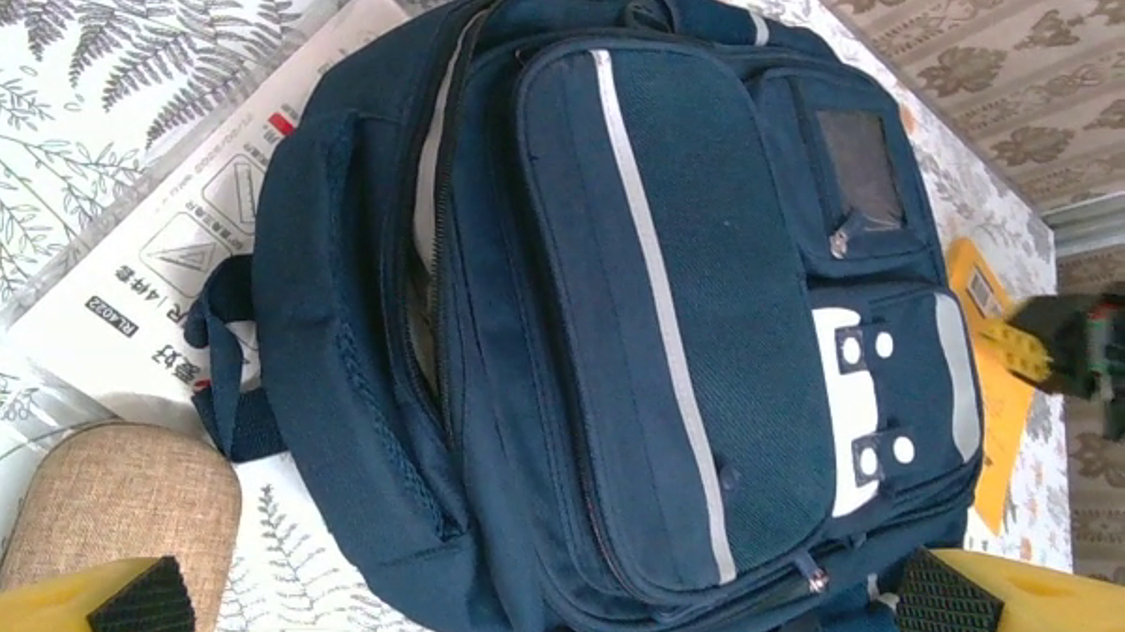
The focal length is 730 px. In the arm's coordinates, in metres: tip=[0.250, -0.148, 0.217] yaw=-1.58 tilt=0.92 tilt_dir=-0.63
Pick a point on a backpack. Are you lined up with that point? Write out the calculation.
Backpack: pixel (619, 392)
Spot straight below the gripper: (214, 543)
Error right in the picture ≈ 0.135 m
Error up in the picture ≈ 0.052 m
Picture right, in the arm's axes = (cos(yaw), sin(yaw)) = (cos(-1.58), sin(-1.58)) = (-0.009, -1.000)
Picture up, in the arm's axes = (-sin(yaw), cos(yaw)) = (1.000, -0.009)
Move = error right × picture right + error up × picture up = 0.135 × (-0.009, -1.000) + 0.052 × (1.000, -0.009) = (0.051, -0.135) m
Goal = tip + move = (0.250, -0.148) + (0.051, -0.135) = (0.301, -0.283) m
Distance to move = √(0.051² + (-0.135)²) = 0.144 m
Lined up (within 0.02 m)? 0.144 ≥ 0.02, so no
